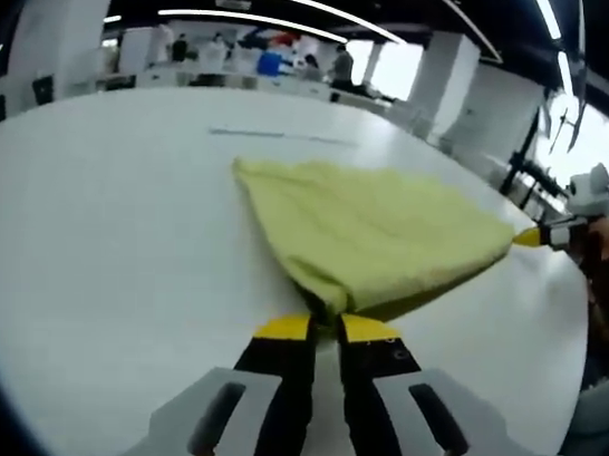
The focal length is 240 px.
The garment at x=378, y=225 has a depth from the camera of 8.5 inches.
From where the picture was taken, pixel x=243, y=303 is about 5.2 inches away.
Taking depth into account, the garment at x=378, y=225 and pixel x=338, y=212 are 1.6 inches apart.
